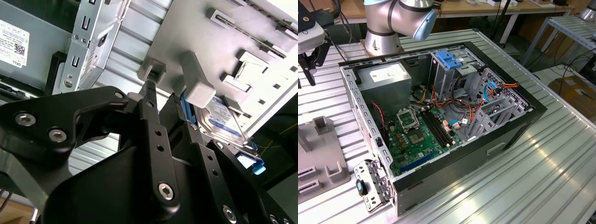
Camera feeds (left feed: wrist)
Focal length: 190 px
3D dist the fixture @ (x=197, y=87) to the disk @ (x=222, y=117) (centimetres) = 11.1
the fixture @ (x=197, y=87) depth estimate (centimetres) = 21.9
the spot at (x=271, y=175) depth (from camera) (centimetres) = 166.5
the spot at (x=80, y=75) camera distance (centimetres) = 19.1
measured depth of the spot at (x=157, y=41) (centimetres) = 32.8
the spot at (x=200, y=101) z distance from camera (centimetres) = 22.9
